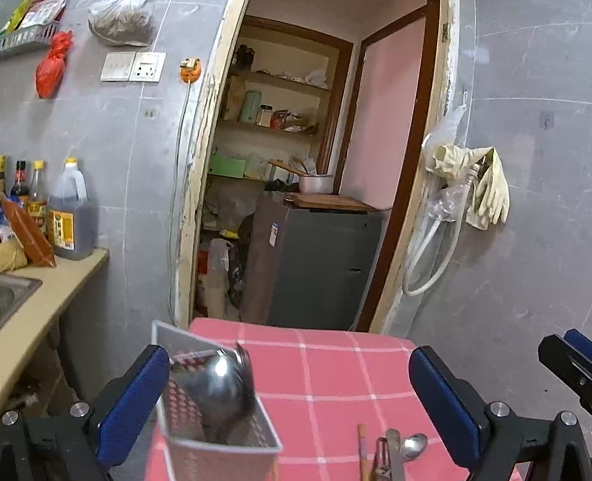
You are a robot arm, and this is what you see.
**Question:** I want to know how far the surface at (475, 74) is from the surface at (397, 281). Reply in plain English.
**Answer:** Straight line: 0.840 meters.

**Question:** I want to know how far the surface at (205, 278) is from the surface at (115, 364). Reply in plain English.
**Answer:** Straight line: 0.906 meters.

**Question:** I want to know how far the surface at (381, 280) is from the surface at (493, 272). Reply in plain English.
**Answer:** Straight line: 0.425 meters.

